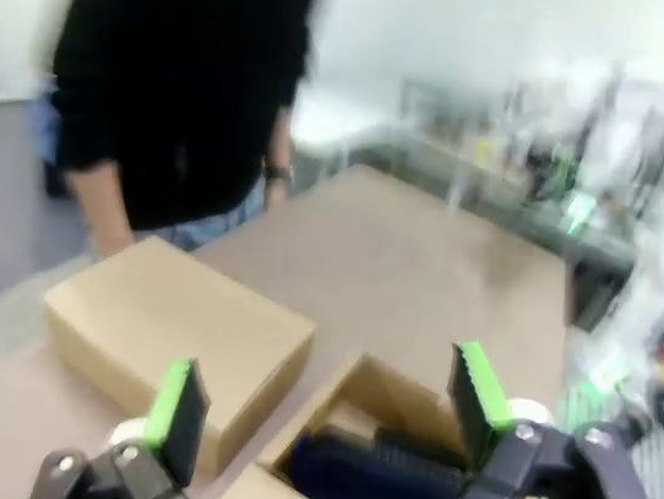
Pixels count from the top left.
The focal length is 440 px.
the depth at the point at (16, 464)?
Approximately 31 centimeters
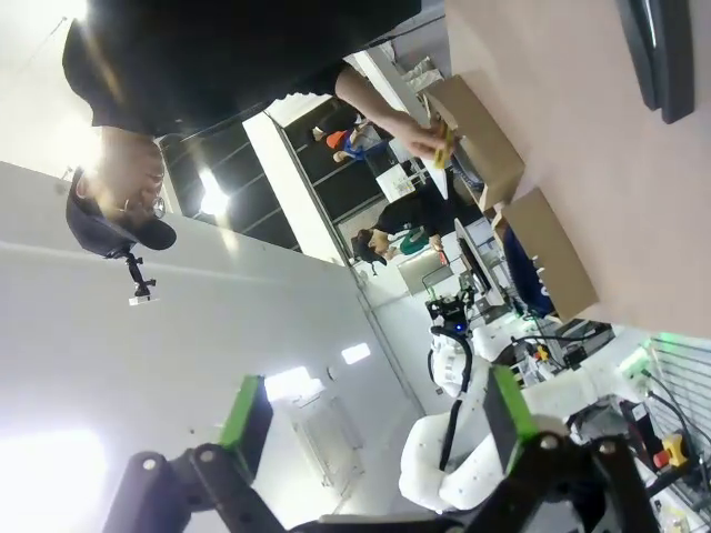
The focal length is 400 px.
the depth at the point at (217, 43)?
Approximately 54 centimeters
